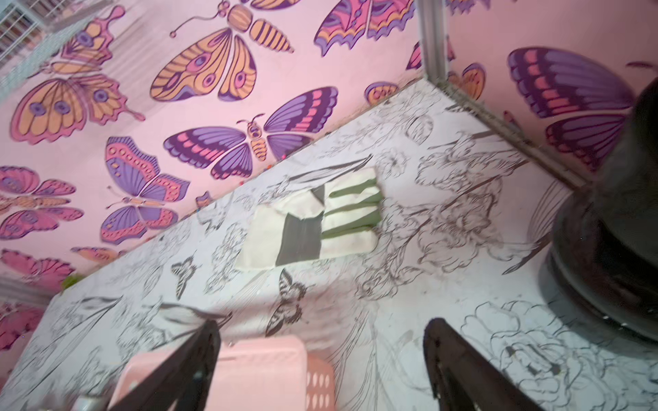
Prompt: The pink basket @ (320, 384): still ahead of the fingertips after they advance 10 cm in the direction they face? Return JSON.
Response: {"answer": false}

